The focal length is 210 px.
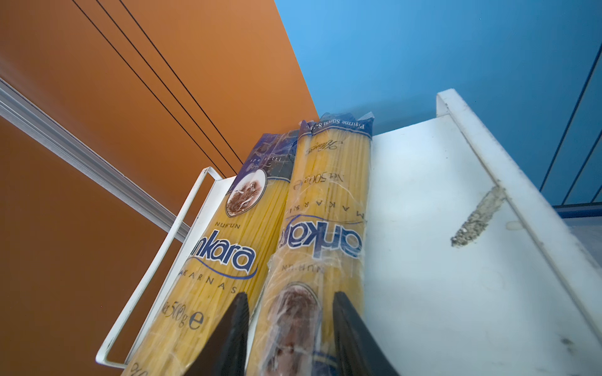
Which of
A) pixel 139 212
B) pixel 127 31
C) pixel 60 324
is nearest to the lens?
pixel 127 31

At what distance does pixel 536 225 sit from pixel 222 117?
0.411m

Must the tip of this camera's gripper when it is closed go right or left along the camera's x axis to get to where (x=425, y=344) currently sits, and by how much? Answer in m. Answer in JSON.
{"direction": "right", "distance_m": 0.067}

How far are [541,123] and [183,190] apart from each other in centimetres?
73.8

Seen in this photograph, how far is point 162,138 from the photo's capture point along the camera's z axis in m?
0.472

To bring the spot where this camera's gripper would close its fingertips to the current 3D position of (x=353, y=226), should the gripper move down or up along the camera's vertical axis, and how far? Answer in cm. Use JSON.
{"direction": "up", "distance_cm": 2.3}

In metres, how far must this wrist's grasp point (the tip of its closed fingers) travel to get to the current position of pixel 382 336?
0.060

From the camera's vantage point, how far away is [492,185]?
13.8cm

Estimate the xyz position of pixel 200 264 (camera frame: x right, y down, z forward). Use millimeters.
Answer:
(-72, 59, 164)

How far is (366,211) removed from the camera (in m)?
0.160

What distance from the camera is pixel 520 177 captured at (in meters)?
0.111

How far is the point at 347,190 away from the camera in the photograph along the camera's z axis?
0.510ft

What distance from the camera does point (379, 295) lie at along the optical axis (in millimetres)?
127

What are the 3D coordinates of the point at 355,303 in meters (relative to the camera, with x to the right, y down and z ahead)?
(0.033, 0.061, 0.114)

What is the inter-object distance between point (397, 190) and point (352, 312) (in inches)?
4.48

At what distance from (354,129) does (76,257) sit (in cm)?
72.2

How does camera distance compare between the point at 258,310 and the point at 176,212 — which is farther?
the point at 176,212

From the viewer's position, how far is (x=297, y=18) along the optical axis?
265 millimetres

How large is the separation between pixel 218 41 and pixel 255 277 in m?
0.306

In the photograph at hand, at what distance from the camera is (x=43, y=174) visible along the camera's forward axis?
49.7 centimetres

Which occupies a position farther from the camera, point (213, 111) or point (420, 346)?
point (213, 111)

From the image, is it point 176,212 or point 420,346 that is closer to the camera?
point 420,346

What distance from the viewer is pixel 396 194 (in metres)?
0.165

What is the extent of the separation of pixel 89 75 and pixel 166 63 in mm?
178

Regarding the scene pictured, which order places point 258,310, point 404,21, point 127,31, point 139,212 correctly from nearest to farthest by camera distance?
point 258,310 < point 404,21 < point 127,31 < point 139,212

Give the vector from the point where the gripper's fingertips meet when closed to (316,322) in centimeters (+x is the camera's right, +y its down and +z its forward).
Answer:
(1.2, 1.4, 1.0)

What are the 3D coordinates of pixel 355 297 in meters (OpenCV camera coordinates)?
(0.034, 0.059, 0.115)
